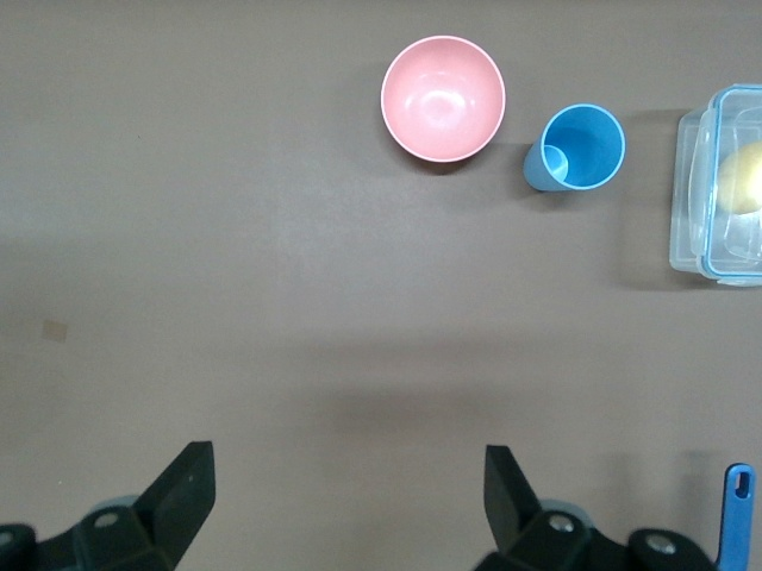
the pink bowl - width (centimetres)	13.7
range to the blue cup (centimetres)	51.8
